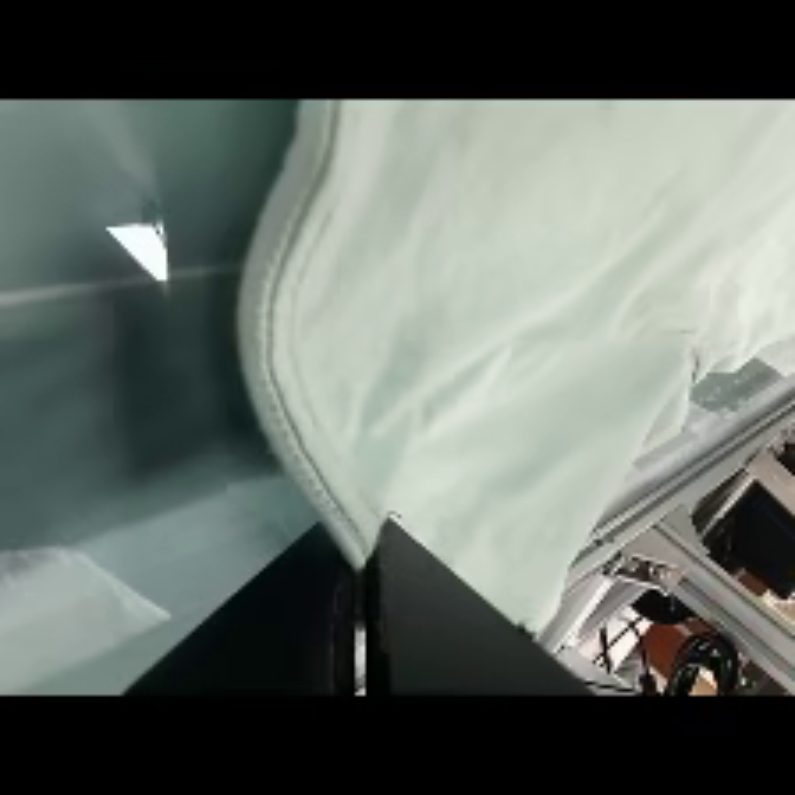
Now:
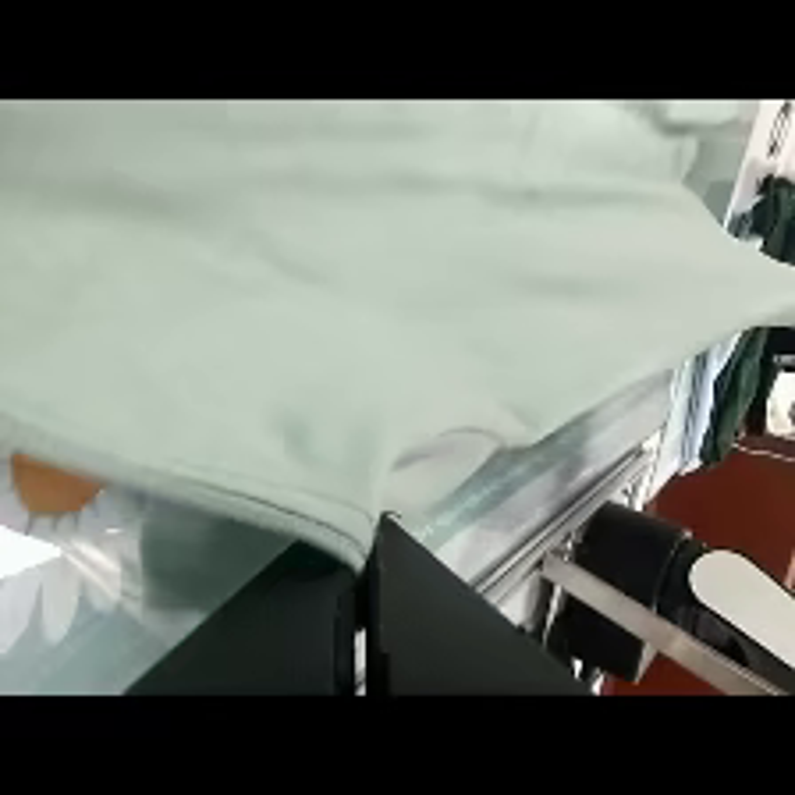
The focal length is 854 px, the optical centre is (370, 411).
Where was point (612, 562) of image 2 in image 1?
out of view
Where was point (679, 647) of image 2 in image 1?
out of view
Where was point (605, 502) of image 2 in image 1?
out of view
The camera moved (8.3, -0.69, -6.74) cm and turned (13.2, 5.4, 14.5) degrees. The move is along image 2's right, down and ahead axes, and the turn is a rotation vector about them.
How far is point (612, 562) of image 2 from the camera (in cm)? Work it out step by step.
Same point in image 1: out of view, so can't triangulate
Depth ≈ 67.8 cm
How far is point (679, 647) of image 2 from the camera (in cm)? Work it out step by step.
Same point in image 1: out of view, so can't triangulate
Depth ≈ 55.9 cm
